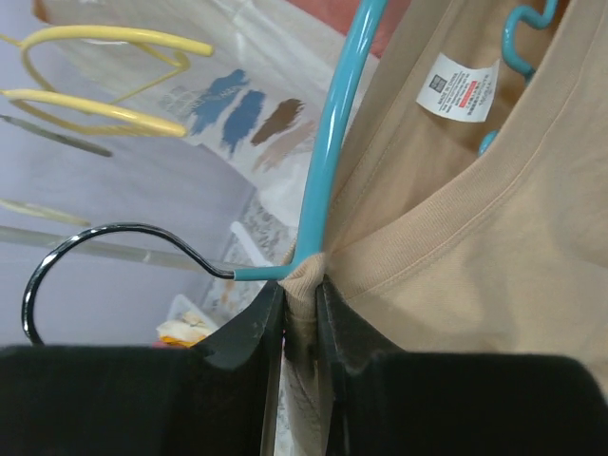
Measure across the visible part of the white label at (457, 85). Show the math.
True span ≈ 2.9 cm
Endpoints: (453, 119), (460, 65)
Span in the image = √((460 - 453)² + (119 - 65)²) = 54 px
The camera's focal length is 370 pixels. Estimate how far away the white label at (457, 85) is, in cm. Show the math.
Distance = focal length · true span / span in the image = 370 · 2.9 / 54 = 19.9 cm
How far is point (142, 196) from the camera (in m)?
0.761
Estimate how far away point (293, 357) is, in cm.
11.4
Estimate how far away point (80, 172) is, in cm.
67.7
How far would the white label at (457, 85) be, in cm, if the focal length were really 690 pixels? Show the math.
Distance = focal length · true span / span in the image = 690 · 2.9 / 54 = 37.1 cm
